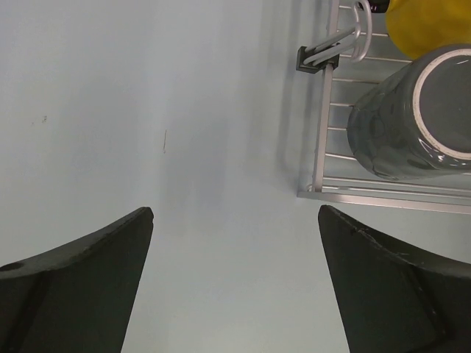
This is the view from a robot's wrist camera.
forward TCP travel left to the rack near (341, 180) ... 12 cm
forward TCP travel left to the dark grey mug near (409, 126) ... 6 cm
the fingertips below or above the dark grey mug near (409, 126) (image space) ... below
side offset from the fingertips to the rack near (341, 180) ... right: 11 cm
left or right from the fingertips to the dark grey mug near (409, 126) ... right
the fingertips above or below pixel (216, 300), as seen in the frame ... above
